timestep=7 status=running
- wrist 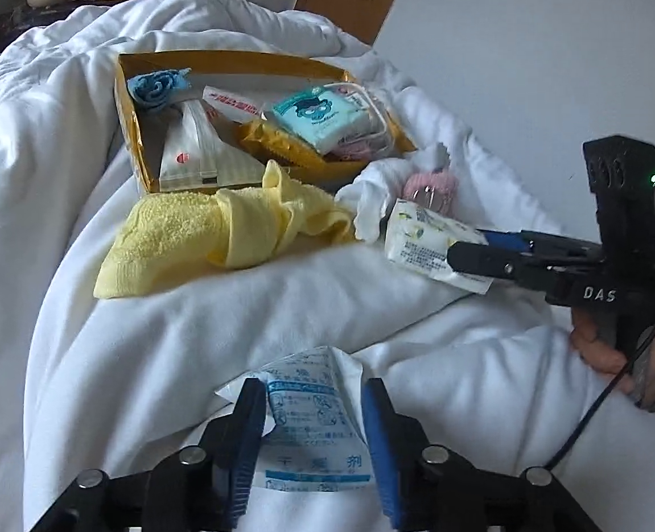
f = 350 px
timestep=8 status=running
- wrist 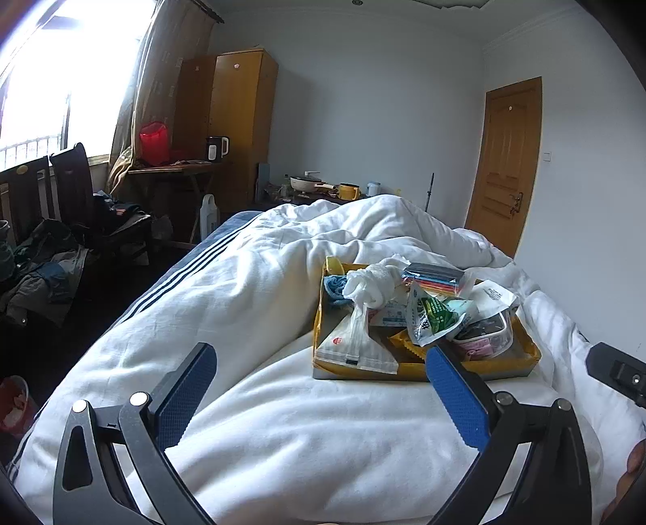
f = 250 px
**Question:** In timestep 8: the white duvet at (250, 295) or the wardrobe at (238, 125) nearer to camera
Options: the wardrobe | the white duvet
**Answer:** the white duvet

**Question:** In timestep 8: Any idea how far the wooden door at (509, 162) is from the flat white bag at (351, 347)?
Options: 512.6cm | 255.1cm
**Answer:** 255.1cm

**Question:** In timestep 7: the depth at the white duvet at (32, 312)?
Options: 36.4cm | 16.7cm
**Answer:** 16.7cm

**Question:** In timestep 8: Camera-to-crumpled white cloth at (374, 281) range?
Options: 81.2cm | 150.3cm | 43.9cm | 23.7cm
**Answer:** 23.7cm

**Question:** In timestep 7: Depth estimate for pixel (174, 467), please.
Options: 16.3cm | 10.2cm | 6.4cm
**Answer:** 6.4cm

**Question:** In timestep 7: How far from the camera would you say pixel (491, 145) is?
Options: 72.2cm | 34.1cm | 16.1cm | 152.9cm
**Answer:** 152.9cm

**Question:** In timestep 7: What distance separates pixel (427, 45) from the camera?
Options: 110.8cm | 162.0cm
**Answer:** 162.0cm

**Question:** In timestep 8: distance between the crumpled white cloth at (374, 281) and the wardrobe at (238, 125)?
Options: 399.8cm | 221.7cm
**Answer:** 221.7cm

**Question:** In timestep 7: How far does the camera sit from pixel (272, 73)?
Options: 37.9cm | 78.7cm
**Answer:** 37.9cm

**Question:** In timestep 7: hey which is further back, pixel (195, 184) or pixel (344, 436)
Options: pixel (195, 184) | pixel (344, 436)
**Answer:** pixel (195, 184)

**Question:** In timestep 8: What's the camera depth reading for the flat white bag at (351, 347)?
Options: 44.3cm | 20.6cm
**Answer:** 20.6cm

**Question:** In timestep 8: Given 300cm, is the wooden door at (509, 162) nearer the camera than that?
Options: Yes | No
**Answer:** Yes

